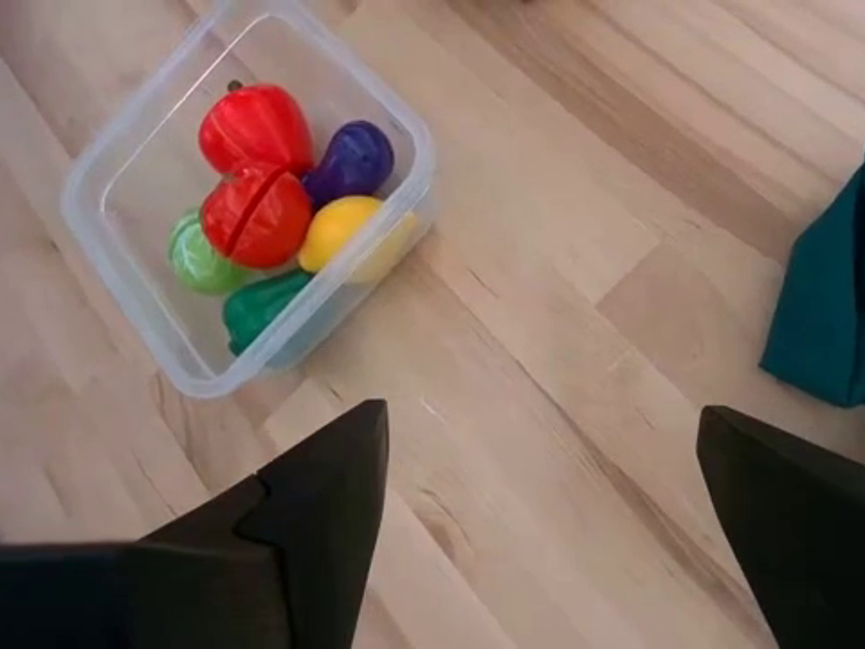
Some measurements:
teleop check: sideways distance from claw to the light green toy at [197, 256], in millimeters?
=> Left: 164 millimeters.
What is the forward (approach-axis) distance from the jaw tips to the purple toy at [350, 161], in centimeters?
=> 22.1 centimeters.
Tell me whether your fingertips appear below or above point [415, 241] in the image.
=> Below.
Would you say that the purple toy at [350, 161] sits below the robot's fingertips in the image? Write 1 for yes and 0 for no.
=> 0.
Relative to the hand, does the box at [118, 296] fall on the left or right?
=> Left.
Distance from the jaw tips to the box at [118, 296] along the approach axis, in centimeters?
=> 18.0 centimeters.
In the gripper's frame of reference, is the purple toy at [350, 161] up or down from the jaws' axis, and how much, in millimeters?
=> Up: 32 millimeters.
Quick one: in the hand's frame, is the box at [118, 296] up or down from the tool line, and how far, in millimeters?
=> Down: 30 millimeters.
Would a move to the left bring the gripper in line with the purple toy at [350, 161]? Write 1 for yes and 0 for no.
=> 1
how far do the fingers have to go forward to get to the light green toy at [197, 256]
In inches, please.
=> 8.1 inches.
